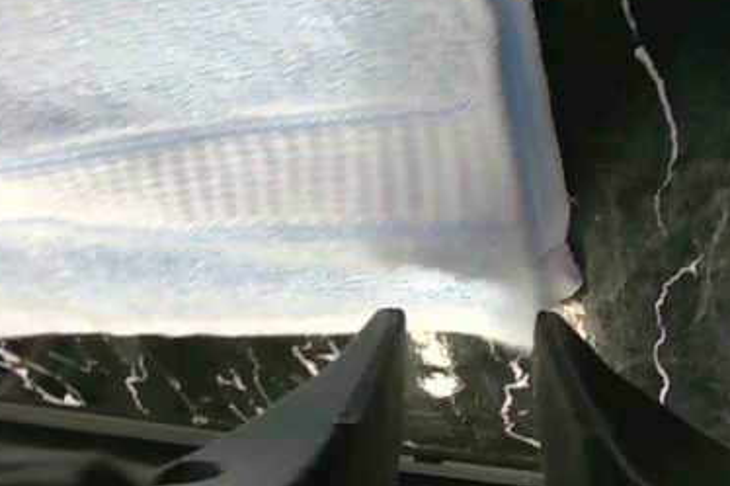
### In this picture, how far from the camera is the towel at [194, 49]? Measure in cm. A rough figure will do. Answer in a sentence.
It's about 16cm away.

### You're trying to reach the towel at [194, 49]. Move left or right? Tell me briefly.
Confirmed: left.

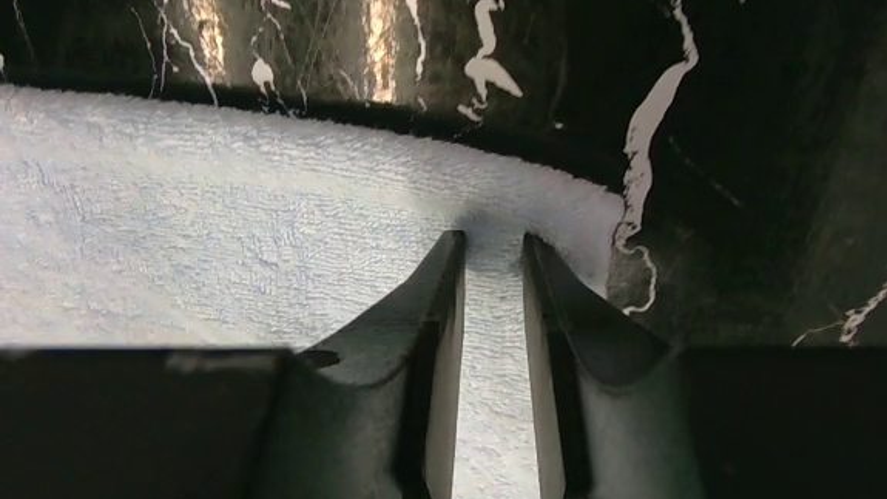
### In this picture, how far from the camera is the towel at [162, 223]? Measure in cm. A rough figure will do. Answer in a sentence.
It's about 17cm away.

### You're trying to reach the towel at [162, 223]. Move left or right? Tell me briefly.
Confirmed: left.

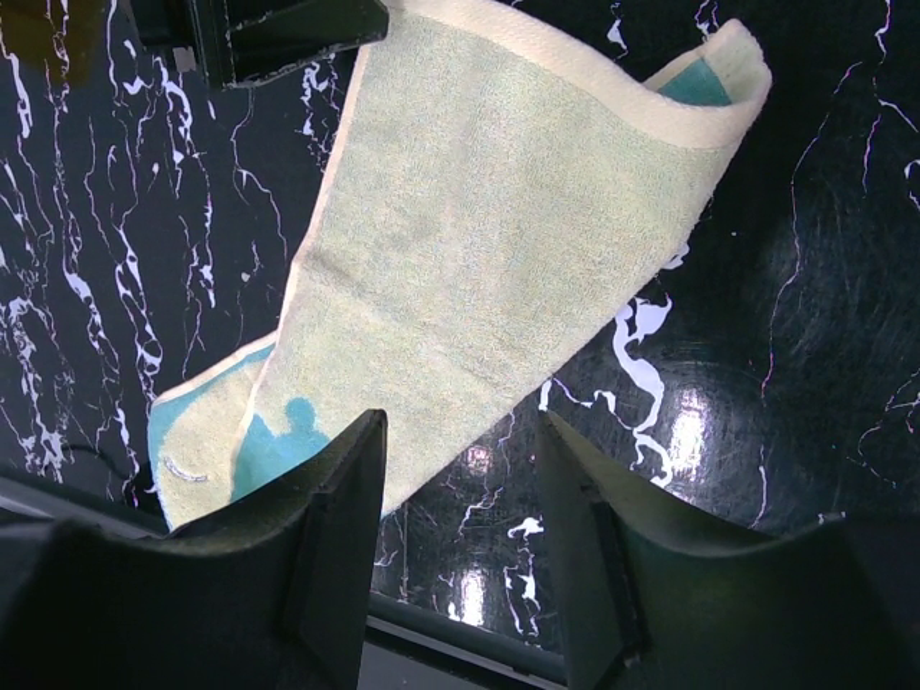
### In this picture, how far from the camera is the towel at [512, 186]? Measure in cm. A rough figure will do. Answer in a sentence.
It's about 26cm away.

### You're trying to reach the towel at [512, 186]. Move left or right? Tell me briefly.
Confirmed: right.

